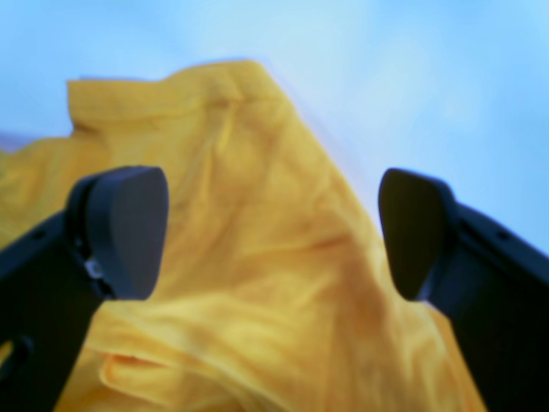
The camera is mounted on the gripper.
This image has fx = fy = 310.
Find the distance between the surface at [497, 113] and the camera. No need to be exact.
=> ~7 inches.
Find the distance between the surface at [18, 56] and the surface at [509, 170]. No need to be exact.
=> ~11 inches.
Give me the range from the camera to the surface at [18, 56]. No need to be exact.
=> ~7 inches.
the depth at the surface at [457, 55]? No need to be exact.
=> ~7 inches.
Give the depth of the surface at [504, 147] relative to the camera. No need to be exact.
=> ~7 inches.
